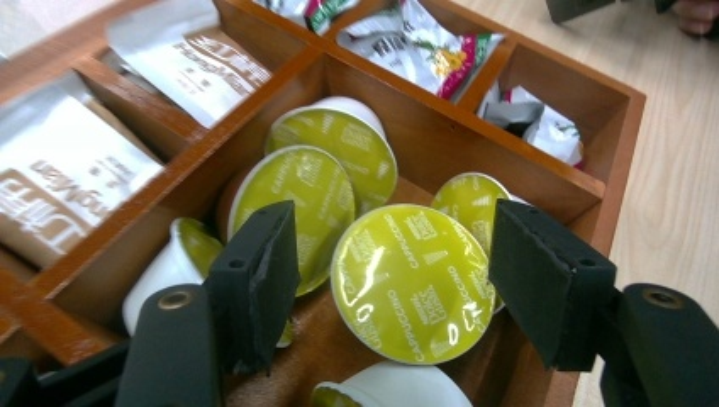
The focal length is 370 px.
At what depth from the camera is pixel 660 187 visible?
20.2 cm

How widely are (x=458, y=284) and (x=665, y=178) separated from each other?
170 mm

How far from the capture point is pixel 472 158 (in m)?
0.147

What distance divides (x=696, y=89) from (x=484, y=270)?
25.0cm

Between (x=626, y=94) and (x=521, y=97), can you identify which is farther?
(x=521, y=97)

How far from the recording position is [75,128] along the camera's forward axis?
0.415 feet

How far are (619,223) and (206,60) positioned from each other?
21.1 cm

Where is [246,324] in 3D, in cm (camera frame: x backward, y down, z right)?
(-6.8, 2.3, -2.1)

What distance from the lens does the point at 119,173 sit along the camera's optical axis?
0.416ft

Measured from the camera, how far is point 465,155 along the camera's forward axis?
14.8 cm

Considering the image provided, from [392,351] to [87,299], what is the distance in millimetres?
86

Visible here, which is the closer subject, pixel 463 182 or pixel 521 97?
pixel 463 182

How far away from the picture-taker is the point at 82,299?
99mm

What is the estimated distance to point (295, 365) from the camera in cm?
13.3

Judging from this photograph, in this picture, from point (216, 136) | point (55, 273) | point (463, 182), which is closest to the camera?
point (55, 273)

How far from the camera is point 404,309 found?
11.2 cm

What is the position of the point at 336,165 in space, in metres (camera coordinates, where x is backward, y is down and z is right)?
(-0.136, -0.014, -0.009)

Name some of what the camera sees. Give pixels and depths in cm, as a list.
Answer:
- green capsule (412,284): 11.6 cm
